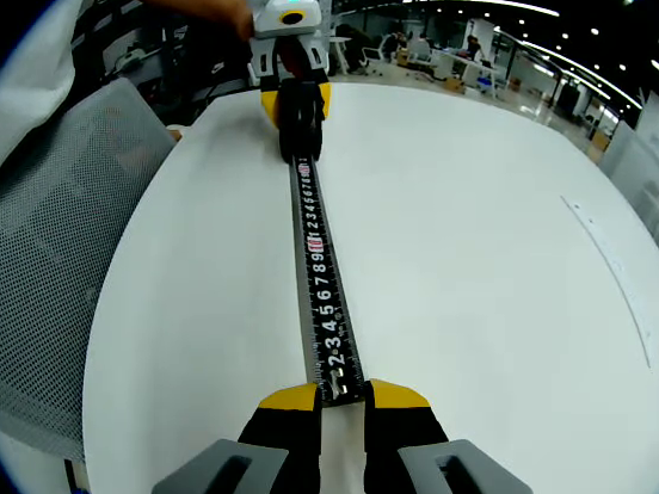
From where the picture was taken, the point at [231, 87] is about 35.5 in away.
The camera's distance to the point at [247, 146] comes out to 11.8 in.
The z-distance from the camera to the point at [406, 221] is 7.9 in.
